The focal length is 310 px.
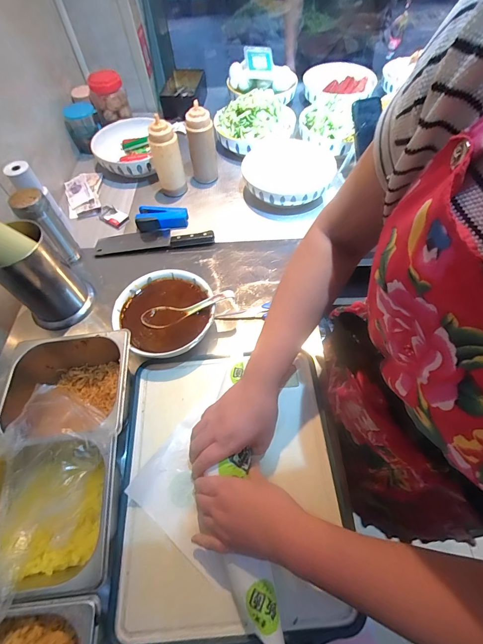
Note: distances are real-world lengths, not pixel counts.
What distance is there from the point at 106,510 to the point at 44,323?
0.39 m

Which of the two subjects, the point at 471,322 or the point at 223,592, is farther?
the point at 223,592

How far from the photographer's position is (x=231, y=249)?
2.255 ft

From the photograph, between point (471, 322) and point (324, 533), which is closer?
point (471, 322)

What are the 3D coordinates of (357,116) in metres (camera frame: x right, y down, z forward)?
(0.267, -0.474, 0.702)

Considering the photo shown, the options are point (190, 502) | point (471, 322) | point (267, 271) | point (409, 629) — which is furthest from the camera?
point (267, 271)

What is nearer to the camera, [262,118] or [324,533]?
[324,533]

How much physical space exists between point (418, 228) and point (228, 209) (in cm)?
66.2

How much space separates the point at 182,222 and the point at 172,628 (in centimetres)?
70.8

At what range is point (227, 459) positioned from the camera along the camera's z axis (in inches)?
15.39

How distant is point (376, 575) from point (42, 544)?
381mm

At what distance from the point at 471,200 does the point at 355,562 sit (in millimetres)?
307

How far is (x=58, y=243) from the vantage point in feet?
2.08

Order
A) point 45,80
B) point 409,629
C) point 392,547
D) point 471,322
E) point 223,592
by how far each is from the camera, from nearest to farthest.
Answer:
point 471,322 < point 409,629 < point 392,547 < point 223,592 < point 45,80

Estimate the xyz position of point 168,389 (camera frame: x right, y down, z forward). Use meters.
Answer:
(-0.121, 0.113, 0.507)

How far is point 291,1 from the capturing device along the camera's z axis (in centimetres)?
121.4

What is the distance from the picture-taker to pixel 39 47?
711 mm

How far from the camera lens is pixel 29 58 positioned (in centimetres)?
64.1

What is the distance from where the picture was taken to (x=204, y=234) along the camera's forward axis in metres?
0.69

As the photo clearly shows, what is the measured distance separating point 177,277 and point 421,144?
0.45m

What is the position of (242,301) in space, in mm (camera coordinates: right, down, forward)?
(1, -41, 609)

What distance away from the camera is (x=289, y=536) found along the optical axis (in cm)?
30.0

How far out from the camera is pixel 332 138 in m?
0.82
